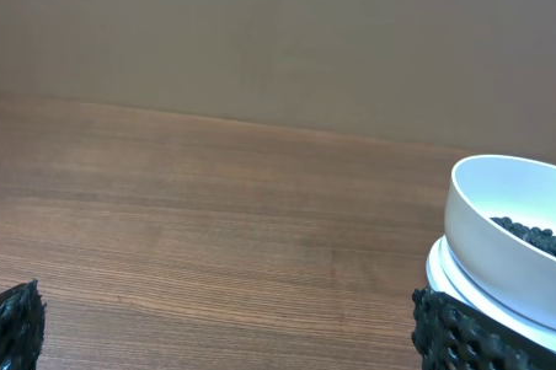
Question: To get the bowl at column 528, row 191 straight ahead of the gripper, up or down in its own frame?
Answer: down

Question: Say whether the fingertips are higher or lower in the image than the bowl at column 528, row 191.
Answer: lower

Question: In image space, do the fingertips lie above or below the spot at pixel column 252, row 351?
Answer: above

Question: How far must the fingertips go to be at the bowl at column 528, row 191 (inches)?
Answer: 14.7

